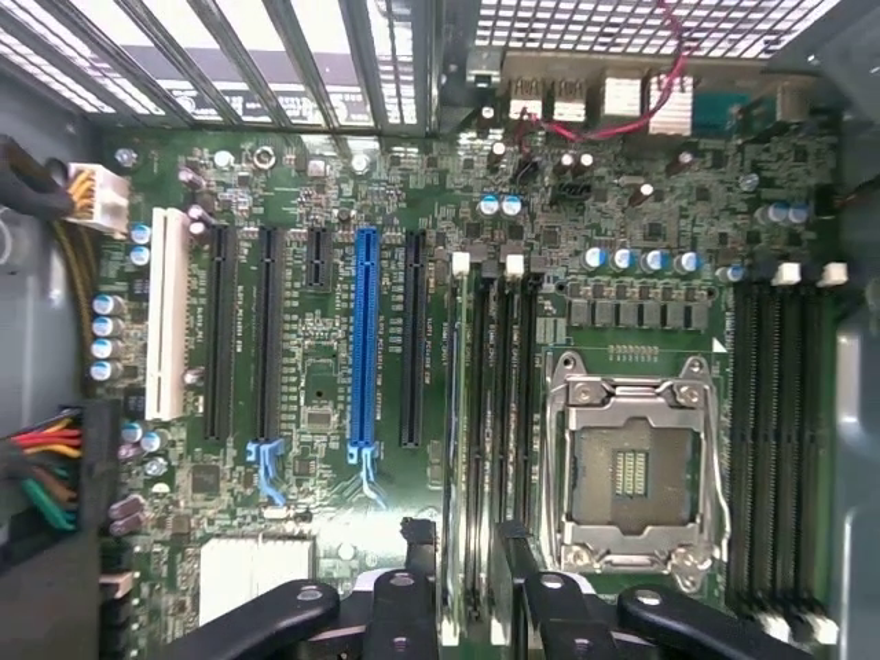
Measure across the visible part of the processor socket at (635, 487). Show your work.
Actual size ~ 8.4 cm
Edges: (632, 571), (640, 377)
Apparent size = sqrt((640 - 632)**2 + (571 - 377)**2) = 194 px
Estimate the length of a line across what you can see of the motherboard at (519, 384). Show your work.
Actual size ~ 31.5 cm
Edges: (102, 394), (820, 378)
Apparent size = sqrt((820 - 102)**2 + (394 - 378)**2) = 718 px
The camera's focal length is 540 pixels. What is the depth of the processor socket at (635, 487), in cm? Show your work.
Distance from the camera = focal length * actual size / apparent size = 540 * 8.4 / 194 = 23.4 cm
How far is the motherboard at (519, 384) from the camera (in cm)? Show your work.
Distance from the camera = focal length * actual size / apparent size = 540 * 31.5 / 718 = 23.7 cm
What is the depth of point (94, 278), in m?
0.229
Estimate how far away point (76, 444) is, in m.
0.207
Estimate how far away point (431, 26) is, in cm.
15.4
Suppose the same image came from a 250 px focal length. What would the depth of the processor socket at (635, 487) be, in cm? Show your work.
Distance from the camera = focal length * actual size / apparent size = 250 * 8.4 / 194 = 10.8 cm
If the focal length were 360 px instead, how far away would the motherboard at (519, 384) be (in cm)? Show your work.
Distance from the camera = focal length * actual size / apparent size = 360 * 31.5 / 718 = 15.8 cm
